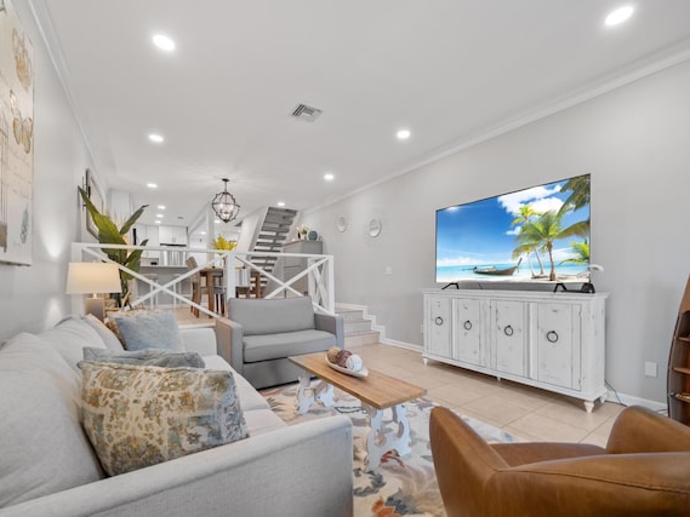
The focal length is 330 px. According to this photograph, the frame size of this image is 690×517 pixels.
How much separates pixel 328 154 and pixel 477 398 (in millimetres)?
3249

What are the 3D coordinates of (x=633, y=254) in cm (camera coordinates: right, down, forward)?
(227, -3, 250)

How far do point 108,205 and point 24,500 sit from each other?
657 centimetres

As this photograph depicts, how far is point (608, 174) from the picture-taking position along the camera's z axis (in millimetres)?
2667

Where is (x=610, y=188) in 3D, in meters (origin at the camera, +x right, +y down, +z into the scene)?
(2.20, -0.58, 2.65)

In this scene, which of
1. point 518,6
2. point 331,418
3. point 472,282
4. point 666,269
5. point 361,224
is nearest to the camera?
point 331,418

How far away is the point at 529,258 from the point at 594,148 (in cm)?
107

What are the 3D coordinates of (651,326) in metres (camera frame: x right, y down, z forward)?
(2.30, 0.51, 2.39)

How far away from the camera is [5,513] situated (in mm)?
594

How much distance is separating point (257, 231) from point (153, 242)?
582 cm

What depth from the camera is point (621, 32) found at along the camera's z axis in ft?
6.97

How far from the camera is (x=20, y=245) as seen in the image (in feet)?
5.41

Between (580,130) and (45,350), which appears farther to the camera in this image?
(580,130)

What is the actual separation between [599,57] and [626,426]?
2.62 m

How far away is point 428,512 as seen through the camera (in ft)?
4.72

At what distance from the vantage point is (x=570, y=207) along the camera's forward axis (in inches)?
107

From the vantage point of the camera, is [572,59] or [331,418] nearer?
[331,418]

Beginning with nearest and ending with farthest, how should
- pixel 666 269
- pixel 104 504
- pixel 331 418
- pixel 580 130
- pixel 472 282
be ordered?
pixel 104 504
pixel 331 418
pixel 666 269
pixel 580 130
pixel 472 282

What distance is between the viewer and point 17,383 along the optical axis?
768mm

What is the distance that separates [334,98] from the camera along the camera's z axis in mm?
2947

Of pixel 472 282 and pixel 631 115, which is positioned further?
pixel 472 282

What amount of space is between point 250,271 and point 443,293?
560cm

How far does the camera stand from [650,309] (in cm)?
241
